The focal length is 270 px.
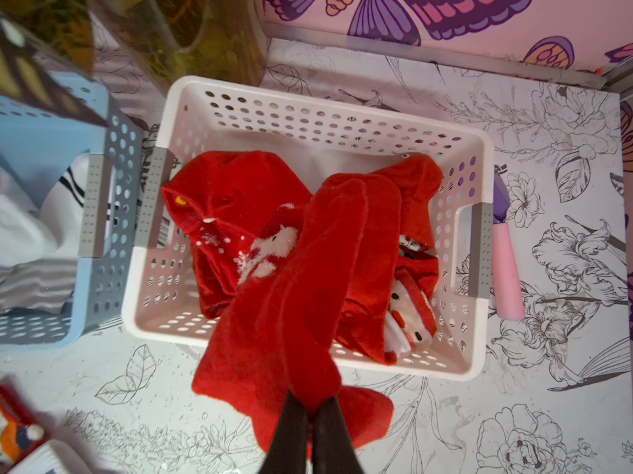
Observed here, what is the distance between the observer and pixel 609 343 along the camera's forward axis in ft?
1.096

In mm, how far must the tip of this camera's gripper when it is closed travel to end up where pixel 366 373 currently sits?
233

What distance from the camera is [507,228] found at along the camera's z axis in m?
0.303

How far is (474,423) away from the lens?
30.9cm

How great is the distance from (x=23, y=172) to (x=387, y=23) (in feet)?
1.498

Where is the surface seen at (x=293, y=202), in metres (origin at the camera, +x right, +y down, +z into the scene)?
(-0.023, -0.032, 0.257)

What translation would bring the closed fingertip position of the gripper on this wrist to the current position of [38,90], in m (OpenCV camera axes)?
(-0.101, -0.100, -0.002)

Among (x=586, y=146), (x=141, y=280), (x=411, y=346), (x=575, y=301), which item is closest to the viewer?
(x=141, y=280)

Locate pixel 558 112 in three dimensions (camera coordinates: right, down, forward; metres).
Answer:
(0.317, -0.153, 0.358)

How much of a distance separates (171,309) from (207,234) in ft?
0.257

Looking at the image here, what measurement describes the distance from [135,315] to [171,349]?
0.319ft

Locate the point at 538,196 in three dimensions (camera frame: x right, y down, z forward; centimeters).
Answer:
(27.8, -4.7, 34.3)

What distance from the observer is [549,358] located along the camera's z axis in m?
0.325

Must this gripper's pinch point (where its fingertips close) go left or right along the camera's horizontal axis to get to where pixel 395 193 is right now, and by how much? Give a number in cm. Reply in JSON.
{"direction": "right", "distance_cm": 8.0}

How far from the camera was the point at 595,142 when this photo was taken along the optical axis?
0.359 m

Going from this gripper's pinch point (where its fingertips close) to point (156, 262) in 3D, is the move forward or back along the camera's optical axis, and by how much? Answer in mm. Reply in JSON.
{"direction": "forward", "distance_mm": 128}

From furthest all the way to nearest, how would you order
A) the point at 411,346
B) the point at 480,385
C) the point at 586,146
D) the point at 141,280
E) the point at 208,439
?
the point at 586,146
the point at 480,385
the point at 208,439
the point at 411,346
the point at 141,280

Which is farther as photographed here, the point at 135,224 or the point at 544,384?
the point at 544,384

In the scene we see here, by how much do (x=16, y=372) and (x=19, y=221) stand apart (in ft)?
0.486

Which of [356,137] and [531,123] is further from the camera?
[531,123]

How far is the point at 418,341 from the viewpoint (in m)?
0.247

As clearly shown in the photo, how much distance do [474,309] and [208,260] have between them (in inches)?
9.63

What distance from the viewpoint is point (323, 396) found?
7.8cm

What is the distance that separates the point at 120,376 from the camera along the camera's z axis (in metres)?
0.275

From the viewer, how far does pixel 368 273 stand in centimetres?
25.6

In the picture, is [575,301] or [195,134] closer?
[195,134]

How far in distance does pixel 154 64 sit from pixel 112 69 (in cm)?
11.4
